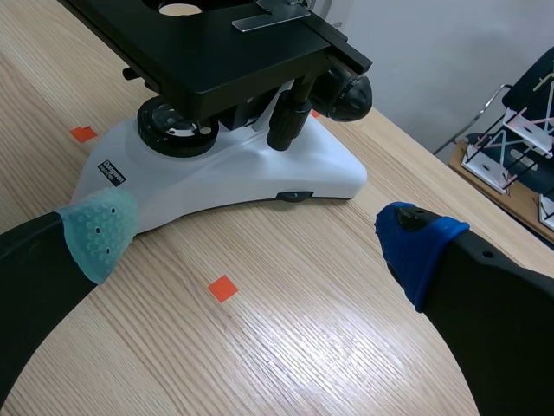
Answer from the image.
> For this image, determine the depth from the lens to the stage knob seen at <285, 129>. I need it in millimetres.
Approx. 272 mm.
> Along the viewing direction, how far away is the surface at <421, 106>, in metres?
Approx. 1.306 m.
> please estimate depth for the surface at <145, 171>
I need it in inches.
Approx. 10.4 in.
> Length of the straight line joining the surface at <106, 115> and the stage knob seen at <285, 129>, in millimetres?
Approx. 217 mm.
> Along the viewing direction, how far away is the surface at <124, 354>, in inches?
Approx. 9.6 in.
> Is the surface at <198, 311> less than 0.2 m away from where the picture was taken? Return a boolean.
False
